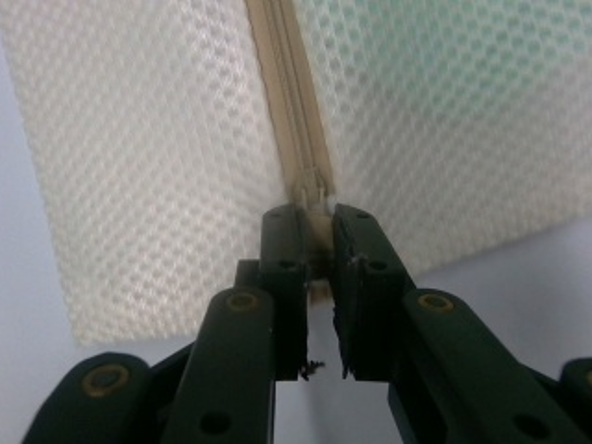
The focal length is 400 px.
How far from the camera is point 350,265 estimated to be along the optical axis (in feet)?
0.263

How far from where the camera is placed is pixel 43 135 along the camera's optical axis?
127 mm

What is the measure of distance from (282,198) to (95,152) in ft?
0.214

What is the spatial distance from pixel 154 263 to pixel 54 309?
3.9 cm

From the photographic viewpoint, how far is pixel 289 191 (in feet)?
0.355

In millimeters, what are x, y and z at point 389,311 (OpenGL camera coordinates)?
(17, -17, -75)

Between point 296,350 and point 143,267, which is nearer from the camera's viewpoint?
point 296,350

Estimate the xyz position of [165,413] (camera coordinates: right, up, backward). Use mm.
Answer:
(-20, -30, -62)

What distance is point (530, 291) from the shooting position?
129 mm

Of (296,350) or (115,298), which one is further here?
(115,298)

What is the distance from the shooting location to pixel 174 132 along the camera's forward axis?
4.96 inches

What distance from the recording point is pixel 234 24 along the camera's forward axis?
11.7 centimetres

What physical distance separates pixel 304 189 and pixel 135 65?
71 millimetres

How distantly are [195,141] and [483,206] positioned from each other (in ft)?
0.301

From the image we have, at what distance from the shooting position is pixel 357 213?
0.314 feet

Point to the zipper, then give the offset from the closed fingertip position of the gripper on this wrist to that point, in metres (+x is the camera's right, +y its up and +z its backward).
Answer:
(291, 111), offset (-0.004, 0.035, 0.008)

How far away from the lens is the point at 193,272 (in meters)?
0.128

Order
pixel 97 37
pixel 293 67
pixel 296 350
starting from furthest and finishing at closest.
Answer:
pixel 97 37 > pixel 293 67 > pixel 296 350
